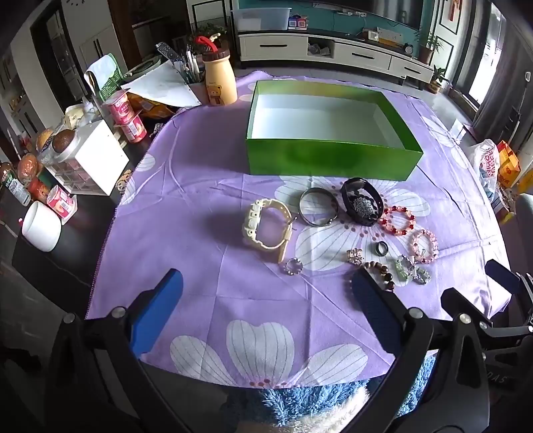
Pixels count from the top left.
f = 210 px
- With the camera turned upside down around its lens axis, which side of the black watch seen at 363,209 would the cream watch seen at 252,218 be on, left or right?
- right
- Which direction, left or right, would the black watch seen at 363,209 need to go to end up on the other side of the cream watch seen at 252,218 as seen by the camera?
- left
